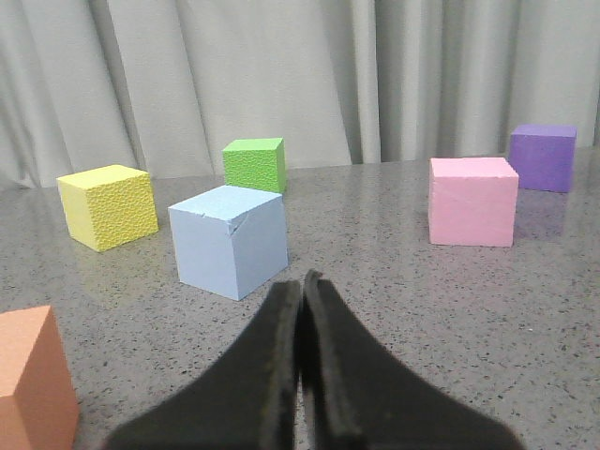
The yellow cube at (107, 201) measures 8.3cm across.
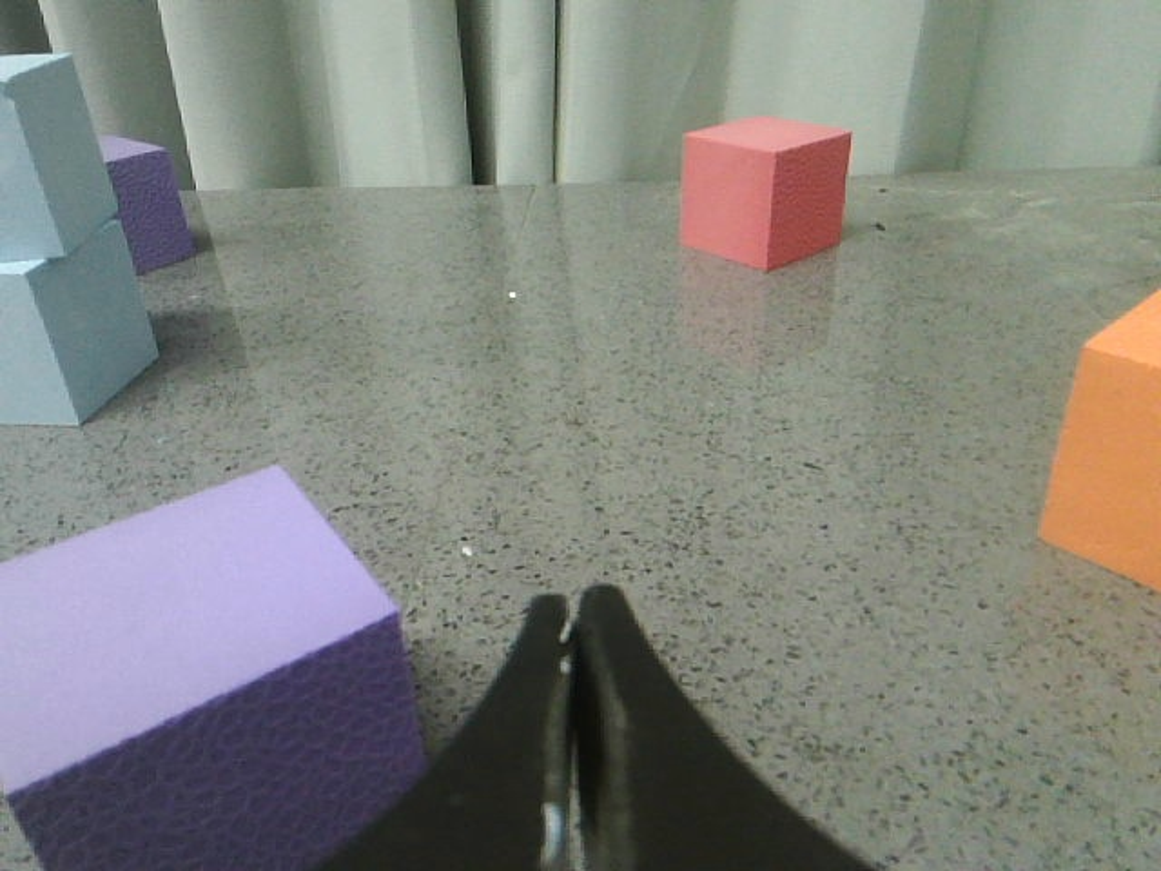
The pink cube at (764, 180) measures 8.4cm across.
